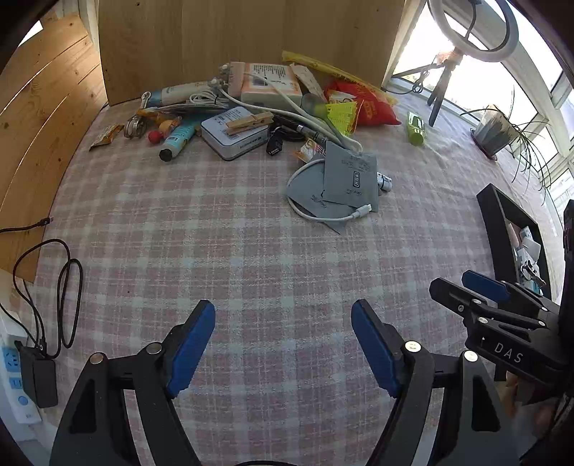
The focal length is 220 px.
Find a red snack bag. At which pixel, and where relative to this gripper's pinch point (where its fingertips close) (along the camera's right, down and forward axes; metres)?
(362, 102), offset (0.124, -0.255, 0.148)

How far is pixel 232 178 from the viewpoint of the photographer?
0.231 meters

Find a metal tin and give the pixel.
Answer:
(235,134)

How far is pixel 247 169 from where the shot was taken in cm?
23.8

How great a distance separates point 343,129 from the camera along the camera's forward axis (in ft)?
0.820

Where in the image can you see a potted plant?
[499,129]

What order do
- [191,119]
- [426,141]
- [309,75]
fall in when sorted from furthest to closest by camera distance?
[426,141], [309,75], [191,119]

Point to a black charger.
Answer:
(38, 376)

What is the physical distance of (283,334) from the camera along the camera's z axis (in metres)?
0.178

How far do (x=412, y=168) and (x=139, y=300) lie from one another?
0.394 metres

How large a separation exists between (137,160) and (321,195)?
0.772ft

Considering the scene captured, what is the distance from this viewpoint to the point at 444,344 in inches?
7.42

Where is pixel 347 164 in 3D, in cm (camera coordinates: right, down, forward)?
(7.2, -8.9, 23.1)

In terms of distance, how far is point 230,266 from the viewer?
7.63 inches

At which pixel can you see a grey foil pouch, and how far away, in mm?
(350,177), 230 mm

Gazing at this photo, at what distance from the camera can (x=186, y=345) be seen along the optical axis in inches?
2.91

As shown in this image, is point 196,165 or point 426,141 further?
point 426,141

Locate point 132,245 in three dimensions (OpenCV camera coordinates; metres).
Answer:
(-0.153, 0.001, 0.185)

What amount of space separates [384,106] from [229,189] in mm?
291

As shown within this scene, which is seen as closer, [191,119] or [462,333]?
[462,333]

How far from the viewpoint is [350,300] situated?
0.197 m

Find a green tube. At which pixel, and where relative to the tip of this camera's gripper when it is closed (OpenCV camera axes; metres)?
[416,129], offset (0.241, -0.241, 0.176)

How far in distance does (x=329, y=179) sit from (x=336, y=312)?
0.137 m
